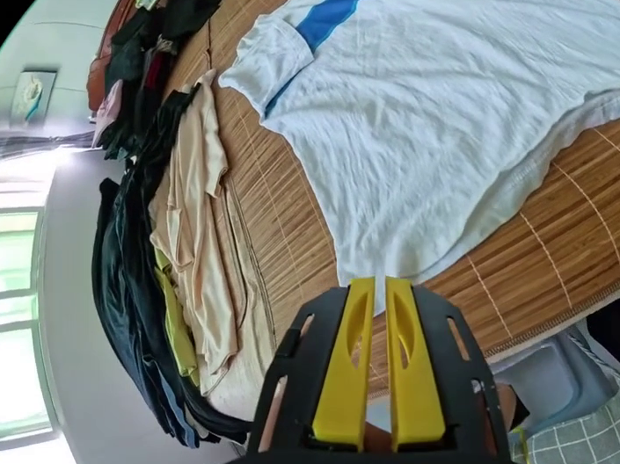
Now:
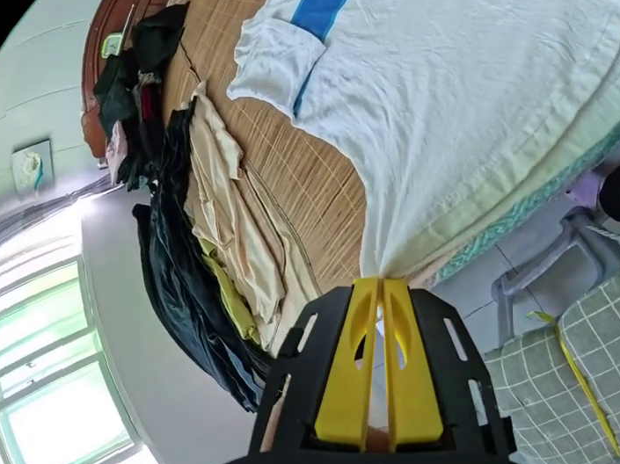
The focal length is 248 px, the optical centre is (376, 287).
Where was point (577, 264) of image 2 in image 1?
[542, 357]
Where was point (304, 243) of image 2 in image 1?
[272, 305]
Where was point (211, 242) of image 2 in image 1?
[167, 257]
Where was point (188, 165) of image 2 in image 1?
[167, 160]
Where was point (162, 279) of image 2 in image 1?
[109, 273]
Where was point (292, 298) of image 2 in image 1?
[244, 359]
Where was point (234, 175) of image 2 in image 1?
[211, 190]
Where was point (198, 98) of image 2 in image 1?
[201, 87]
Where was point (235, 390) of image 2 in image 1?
[162, 419]
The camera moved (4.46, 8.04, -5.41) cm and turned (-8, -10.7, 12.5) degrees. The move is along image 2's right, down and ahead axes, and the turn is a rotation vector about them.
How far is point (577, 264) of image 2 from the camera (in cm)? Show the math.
Match in image 1: (542, 357)
Lens distortion: too large to triangulate
Estimated depth ≈ 64.9 cm
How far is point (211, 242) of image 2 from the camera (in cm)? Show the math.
Match in image 1: (167, 257)
Lens distortion: too large to triangulate
Estimated depth ≈ 59.3 cm
